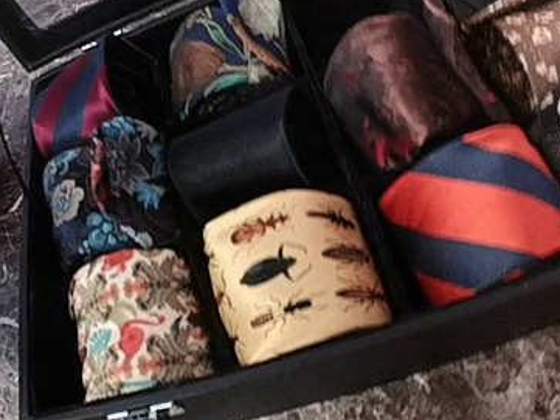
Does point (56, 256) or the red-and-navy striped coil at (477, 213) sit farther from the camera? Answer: Point (56, 256)
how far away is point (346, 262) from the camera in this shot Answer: 22.0 centimeters
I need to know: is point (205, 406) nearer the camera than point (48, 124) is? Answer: Yes
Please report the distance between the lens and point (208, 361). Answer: 23.3 centimeters
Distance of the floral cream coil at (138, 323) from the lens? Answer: 22.4 centimeters
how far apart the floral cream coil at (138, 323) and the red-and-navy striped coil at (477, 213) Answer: 15.1 centimeters
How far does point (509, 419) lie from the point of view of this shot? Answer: 22.9 centimeters
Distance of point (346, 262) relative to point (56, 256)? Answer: 16.0 centimeters
